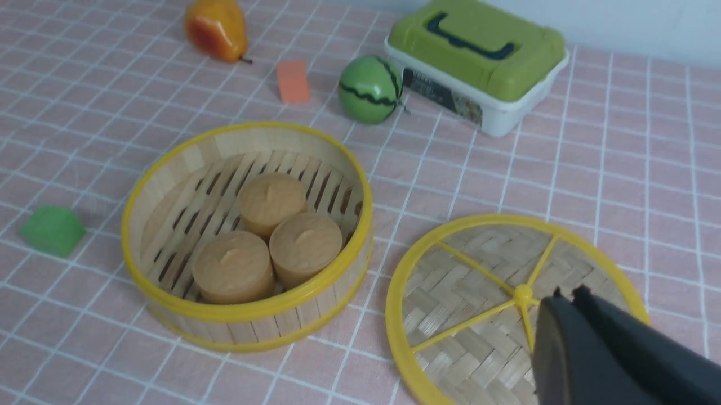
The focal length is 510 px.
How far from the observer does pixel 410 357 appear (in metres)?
0.41

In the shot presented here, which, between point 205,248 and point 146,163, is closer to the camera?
point 205,248

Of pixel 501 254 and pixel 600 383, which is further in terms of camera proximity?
pixel 501 254

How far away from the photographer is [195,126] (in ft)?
2.11

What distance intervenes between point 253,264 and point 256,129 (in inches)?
7.33

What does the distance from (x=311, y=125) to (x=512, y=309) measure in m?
0.34

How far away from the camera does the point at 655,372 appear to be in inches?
3.24

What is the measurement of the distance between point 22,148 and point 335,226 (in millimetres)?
447

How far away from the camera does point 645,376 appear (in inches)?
3.23

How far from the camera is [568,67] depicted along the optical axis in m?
0.70

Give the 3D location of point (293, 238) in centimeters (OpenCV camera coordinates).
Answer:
(-6.4, 2.2, 42.4)

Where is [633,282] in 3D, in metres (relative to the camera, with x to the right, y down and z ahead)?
(0.244, 0.066, 0.478)

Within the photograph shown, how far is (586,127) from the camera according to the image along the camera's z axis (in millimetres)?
621

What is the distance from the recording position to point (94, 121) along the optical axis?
654mm

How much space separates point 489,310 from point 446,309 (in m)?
0.04

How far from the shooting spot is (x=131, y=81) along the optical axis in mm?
710

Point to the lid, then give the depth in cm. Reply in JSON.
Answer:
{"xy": [467, 315], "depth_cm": 42.8}

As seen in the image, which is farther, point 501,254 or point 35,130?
point 35,130
